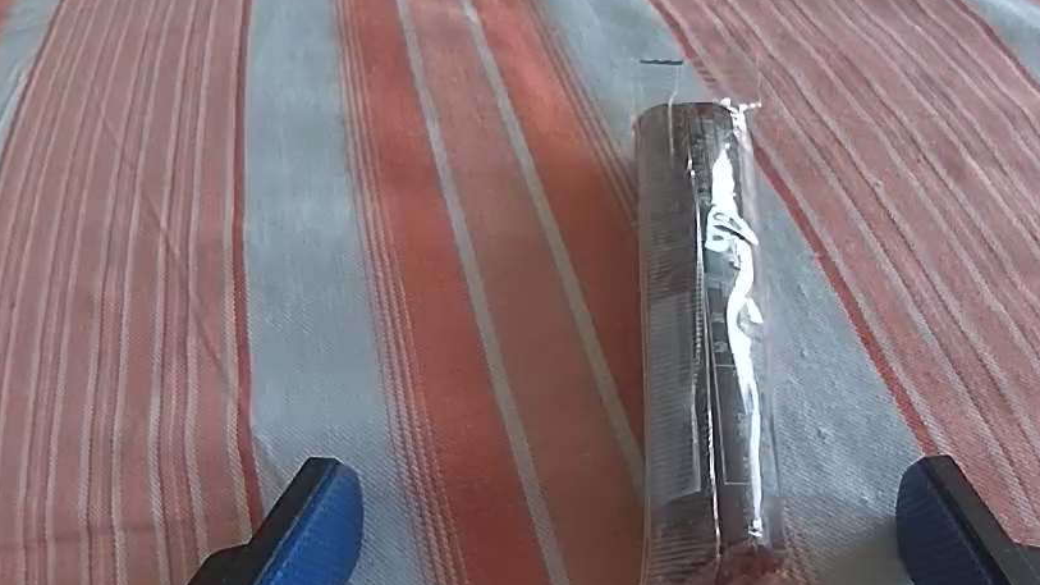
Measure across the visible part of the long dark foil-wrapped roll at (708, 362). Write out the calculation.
Real size ~ 1.8 cm
Endpoints: (644, 362), (763, 363)
Size in pixels = sqrt((763 - 644)**2 + (363 - 362)**2) = 119 px
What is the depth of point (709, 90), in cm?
17.8
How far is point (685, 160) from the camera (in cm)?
14.4
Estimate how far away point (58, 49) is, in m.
0.208
